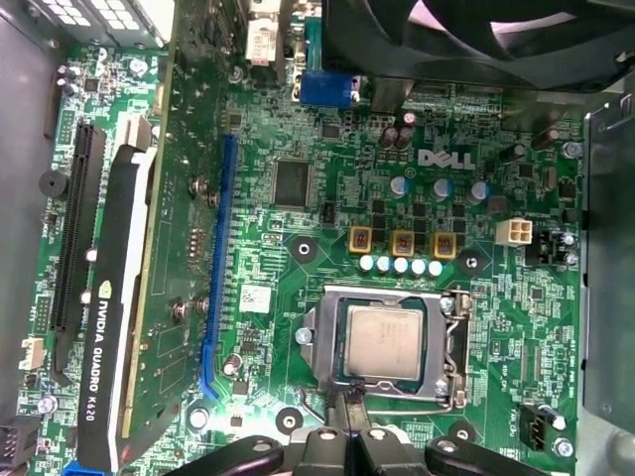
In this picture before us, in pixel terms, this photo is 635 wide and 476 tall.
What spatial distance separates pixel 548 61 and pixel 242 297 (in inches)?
5.62

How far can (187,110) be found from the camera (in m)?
0.121

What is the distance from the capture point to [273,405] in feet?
0.560

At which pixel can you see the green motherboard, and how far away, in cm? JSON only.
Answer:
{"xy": [327, 149], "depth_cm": 18.1}

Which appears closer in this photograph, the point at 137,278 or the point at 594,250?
the point at 137,278

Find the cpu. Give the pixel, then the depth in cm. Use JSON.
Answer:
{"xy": [385, 340], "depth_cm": 16.8}

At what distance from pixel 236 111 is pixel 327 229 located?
69 mm

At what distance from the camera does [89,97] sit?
18.2 centimetres

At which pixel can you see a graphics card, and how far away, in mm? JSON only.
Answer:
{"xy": [119, 297], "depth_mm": 104}

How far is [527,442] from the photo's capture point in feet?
0.547

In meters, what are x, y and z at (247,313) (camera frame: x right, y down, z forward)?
(-0.030, 0.031, 0.174)

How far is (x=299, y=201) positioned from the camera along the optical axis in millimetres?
177

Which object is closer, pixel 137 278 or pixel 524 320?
pixel 137 278

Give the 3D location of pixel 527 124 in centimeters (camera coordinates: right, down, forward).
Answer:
(9.4, -5.3, 17.4)

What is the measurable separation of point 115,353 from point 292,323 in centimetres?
8.3

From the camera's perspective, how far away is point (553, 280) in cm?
17.6

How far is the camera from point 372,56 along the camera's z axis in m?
0.122

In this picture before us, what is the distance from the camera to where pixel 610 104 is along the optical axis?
0.585ft

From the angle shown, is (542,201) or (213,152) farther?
(542,201)

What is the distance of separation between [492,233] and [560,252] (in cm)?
3.0

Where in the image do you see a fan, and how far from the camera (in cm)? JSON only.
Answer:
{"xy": [475, 41], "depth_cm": 12.1}
